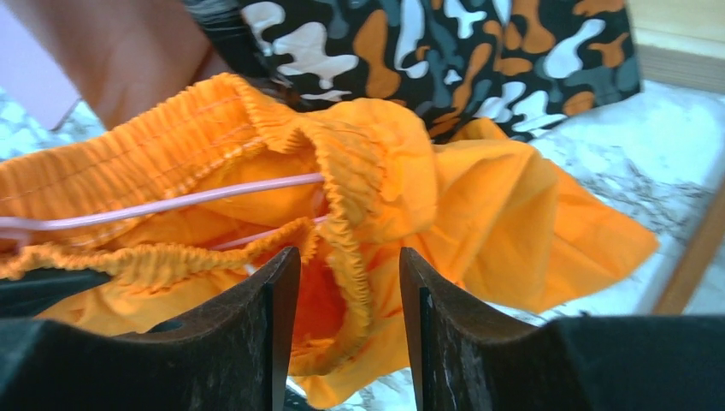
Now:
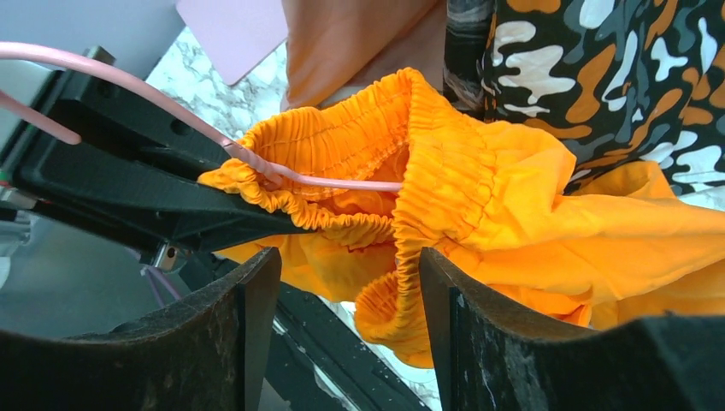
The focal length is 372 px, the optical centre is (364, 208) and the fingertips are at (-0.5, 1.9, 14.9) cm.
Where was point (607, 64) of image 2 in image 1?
[382, 32]
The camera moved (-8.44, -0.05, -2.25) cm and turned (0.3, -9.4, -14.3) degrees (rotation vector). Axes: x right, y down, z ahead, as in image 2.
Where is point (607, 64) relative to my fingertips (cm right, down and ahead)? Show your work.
In image 1: (382, 32)
Lens distortion: small
With the camera's turn undone = (382, 32) rotated by (-0.3, 9.4, 14.3) degrees = (488, 47)
Disparity in x = 488 − 607 = -119 px
Pixels from centre = 488 − 364 = 124 px
Depth = (focal length × move right − pixels from centre × move ahead) / disparity = (372 × (-8.44) − 124 × (-2.25)) / (-119) = (-3139.68 − (-279)) / (-119) = -2860.68 / (-119) = 24.0 cm
Right of the camera ≈ 15.9 cm
Down from the camera ≈ -9.4 cm
Offset = (right, down, depth) − fingertips = (15.9, -9.4, 24.0) − (-0.5, 1.9, 14.9) = (16.4, -11.3, 9.1) cm
Between the fingers? no
